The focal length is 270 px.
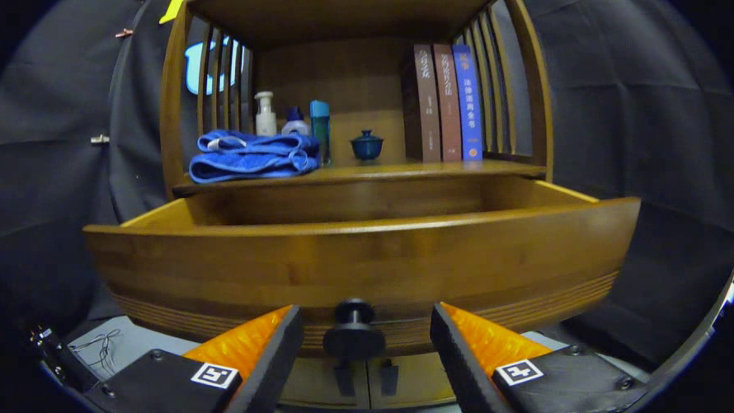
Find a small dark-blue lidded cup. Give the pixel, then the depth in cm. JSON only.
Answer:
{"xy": [367, 145], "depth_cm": 60.4}

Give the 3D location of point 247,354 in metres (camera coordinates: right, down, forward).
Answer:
(-0.052, 0.074, 0.093)

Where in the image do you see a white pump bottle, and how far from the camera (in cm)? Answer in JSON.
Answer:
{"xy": [265, 115], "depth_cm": 56.0}

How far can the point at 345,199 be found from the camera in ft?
1.483

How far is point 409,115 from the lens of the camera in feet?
2.053

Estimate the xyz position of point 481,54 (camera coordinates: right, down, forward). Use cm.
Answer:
(26.4, -40.1, 49.1)

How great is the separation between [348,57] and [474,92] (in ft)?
1.219

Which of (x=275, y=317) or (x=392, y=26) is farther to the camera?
(x=392, y=26)

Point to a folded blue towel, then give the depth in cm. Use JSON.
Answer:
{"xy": [252, 157], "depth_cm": 38.2}

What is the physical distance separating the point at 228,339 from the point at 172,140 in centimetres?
40.4

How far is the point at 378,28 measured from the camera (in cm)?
55.6

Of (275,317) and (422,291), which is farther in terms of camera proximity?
(422,291)

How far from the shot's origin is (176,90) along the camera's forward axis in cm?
33.0

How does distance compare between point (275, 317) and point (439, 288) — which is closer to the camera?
point (275, 317)

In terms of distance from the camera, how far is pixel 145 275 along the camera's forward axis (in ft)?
0.596

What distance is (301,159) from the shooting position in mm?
399

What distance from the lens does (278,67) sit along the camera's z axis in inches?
25.49

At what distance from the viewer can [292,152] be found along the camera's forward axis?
0.395 m

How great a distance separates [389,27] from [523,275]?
0.701 meters

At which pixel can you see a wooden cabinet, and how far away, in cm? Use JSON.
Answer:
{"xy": [361, 100], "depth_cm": 68.1}

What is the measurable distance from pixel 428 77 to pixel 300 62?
0.379 m

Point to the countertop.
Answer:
(403, 173)

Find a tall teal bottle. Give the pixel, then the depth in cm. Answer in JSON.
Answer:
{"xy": [320, 129], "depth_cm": 56.5}
